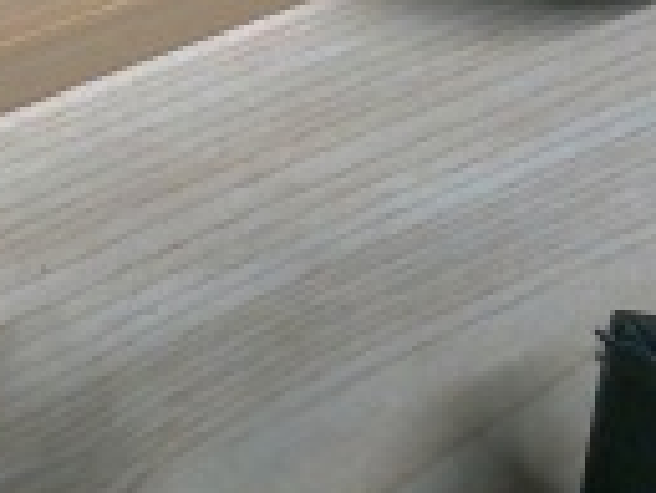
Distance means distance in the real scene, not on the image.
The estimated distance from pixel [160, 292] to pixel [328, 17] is 4.6 cm.
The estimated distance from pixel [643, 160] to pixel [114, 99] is 6.3 cm.
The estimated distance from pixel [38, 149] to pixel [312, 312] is 3.8 cm.
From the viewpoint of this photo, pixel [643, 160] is 13.6 cm away.
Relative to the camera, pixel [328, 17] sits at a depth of 14.4 cm.
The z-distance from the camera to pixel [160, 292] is 11.8 cm.
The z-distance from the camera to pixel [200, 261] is 12.1 cm.
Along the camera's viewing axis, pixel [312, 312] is 11.9 cm out.
